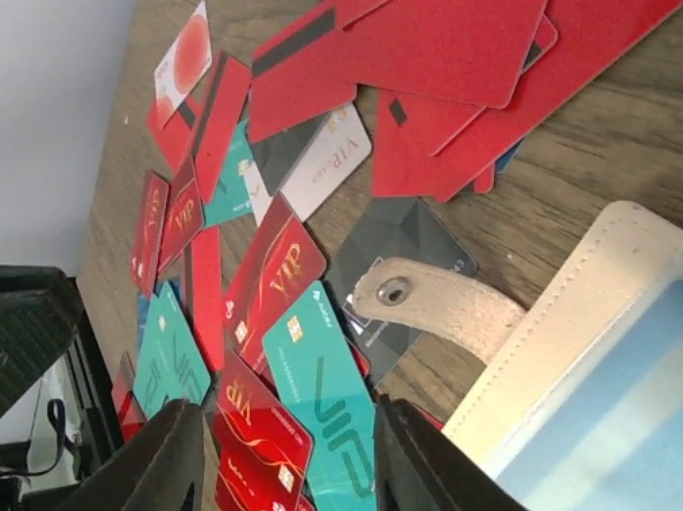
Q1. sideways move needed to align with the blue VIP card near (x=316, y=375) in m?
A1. right: 0.013 m

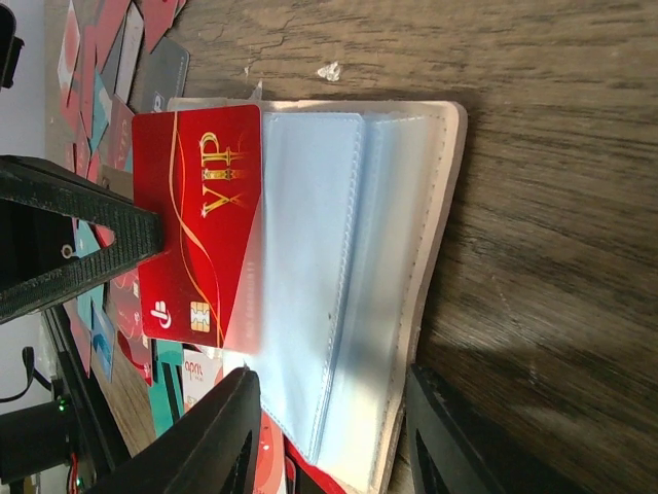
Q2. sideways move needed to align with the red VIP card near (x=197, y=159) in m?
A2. left: 0.047 m

